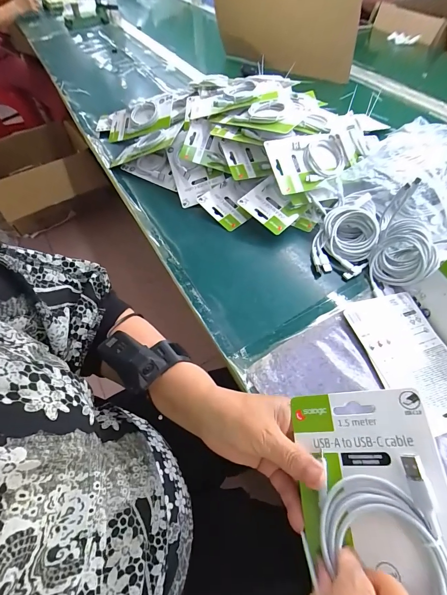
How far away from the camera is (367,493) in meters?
0.215

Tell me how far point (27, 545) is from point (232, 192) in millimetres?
558

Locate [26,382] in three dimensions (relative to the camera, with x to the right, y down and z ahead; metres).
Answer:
(-0.121, 0.052, 0.187)

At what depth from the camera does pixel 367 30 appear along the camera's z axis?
1.275 meters

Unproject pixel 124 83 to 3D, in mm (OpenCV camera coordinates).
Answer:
(-389, -843, 1194)

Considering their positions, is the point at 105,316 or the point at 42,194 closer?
the point at 105,316

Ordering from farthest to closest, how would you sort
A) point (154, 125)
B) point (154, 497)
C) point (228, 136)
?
point (154, 125)
point (228, 136)
point (154, 497)

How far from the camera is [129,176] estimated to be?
2.312ft

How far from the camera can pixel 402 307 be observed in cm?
43.7

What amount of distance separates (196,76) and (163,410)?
1.185 metres

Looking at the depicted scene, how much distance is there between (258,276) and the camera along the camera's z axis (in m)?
0.505

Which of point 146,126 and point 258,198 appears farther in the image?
point 146,126

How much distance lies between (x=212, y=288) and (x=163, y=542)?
32.1 centimetres

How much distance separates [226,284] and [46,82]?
213.7cm

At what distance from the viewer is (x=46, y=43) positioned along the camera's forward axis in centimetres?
146.4

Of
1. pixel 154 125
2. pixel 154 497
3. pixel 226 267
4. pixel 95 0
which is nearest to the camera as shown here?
pixel 154 497

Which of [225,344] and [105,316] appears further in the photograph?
[225,344]

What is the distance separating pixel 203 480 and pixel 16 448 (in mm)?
457

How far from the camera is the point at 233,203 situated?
59.2 centimetres

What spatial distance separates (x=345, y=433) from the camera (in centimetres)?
24.1

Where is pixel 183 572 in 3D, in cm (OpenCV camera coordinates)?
(-4.6, 32.0, 35.2)

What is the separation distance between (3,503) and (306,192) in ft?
1.771

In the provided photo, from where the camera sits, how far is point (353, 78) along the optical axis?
961 mm
